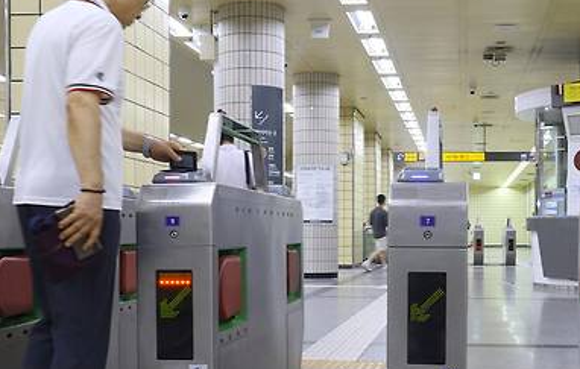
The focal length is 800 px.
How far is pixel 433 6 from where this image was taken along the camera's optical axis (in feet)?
34.3

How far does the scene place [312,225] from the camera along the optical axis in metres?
13.8

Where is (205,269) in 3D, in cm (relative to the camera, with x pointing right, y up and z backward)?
(-30, -30, -287)

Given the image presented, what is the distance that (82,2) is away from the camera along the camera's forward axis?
2693 mm

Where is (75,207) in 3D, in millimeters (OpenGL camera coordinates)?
(-654, -71, -2479)

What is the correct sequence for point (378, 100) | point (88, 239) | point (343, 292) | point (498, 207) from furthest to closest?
point (498, 207), point (378, 100), point (343, 292), point (88, 239)

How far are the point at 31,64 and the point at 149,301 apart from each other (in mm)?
911

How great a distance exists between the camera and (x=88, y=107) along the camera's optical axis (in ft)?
8.28

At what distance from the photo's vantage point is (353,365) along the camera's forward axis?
4.99 meters

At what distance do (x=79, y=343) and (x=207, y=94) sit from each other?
13.3 m

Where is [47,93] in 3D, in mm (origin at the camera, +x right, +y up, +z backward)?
(-775, 290, -2626)

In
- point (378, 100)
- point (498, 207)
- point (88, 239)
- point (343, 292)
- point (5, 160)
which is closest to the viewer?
point (88, 239)

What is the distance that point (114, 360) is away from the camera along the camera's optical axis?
13.4 feet

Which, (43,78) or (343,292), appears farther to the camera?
(343,292)

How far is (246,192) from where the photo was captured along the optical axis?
3.35 meters

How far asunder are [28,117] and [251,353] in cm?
133

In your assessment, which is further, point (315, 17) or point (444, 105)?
point (444, 105)

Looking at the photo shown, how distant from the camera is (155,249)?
2.90m

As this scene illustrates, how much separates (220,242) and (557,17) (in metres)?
9.06

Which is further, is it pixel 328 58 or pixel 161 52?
pixel 328 58

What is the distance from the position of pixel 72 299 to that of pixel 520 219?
4492cm

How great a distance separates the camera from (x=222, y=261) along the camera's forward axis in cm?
306

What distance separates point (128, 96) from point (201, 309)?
3.05 meters
